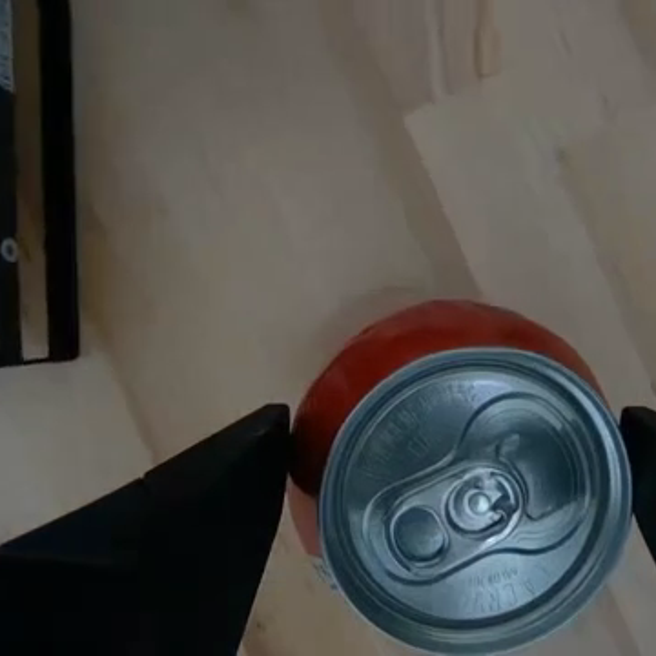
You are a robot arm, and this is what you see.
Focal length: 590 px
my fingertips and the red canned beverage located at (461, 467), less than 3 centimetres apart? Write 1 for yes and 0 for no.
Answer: 1
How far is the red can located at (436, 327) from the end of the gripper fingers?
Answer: Approx. 0.023 metres.
